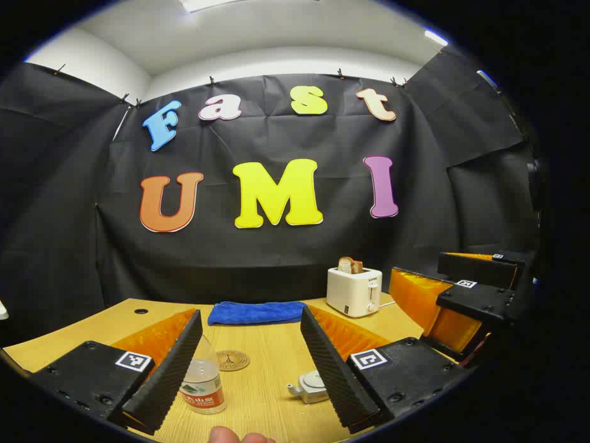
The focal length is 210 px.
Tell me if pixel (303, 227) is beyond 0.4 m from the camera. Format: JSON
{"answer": true}
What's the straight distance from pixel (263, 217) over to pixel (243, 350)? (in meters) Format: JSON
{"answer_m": 0.513}
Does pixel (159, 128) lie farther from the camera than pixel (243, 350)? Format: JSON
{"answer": true}
